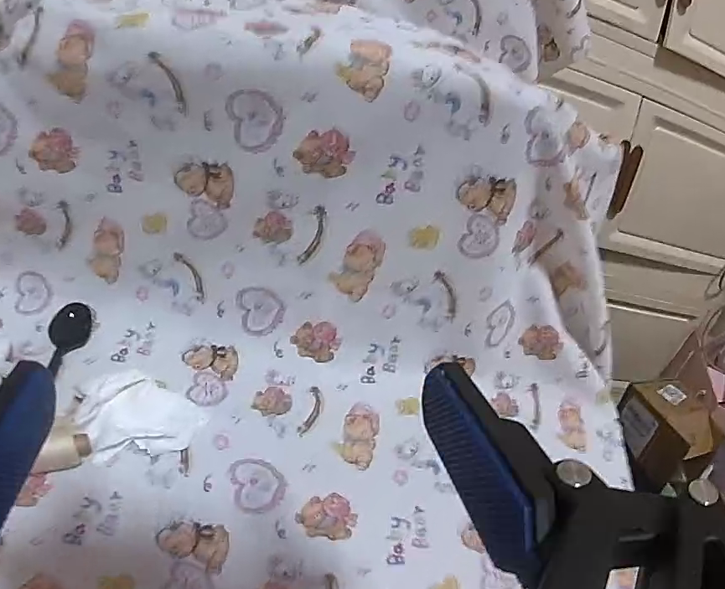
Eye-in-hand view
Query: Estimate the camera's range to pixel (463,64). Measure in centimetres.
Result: 26.6
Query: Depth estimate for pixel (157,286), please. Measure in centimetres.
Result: 32.7
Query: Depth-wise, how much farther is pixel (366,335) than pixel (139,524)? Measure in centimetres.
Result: 12.1
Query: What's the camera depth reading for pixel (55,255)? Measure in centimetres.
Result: 31.1
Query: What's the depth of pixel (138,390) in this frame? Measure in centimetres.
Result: 28.2
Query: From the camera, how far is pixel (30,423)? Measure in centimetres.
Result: 8.6
